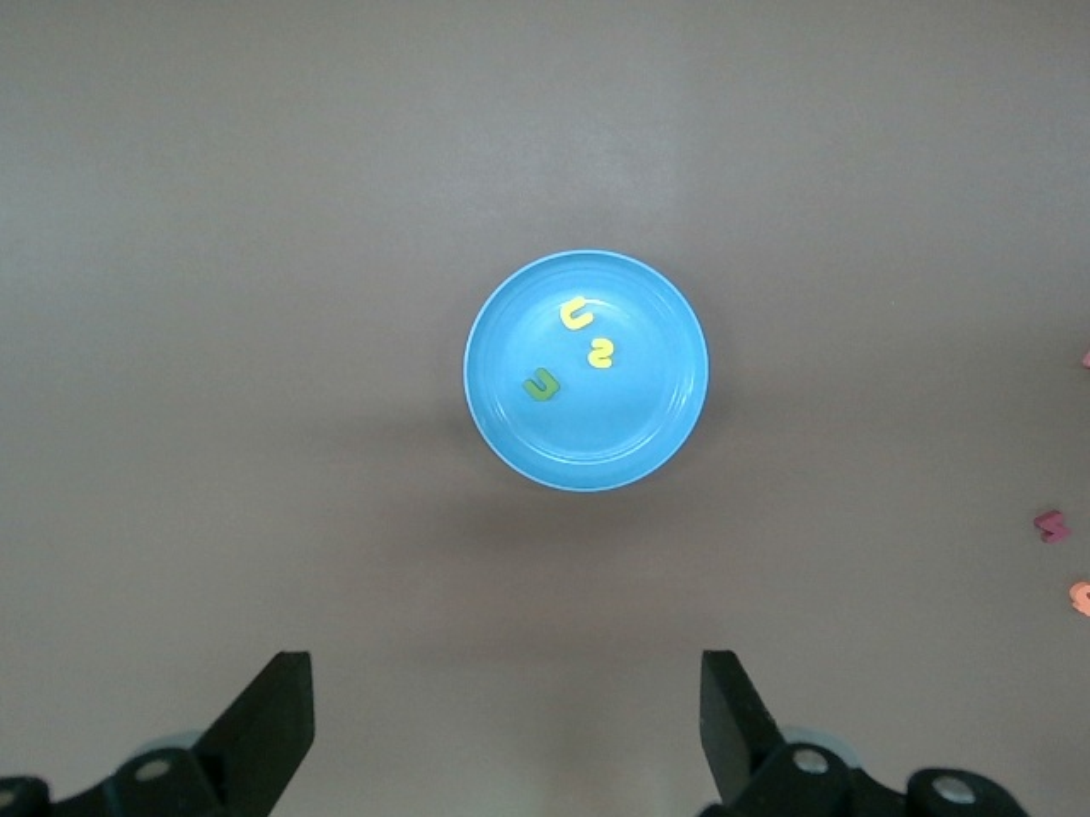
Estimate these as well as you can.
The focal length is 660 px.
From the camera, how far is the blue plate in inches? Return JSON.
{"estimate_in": 21}
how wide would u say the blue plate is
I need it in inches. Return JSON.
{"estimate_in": 8}
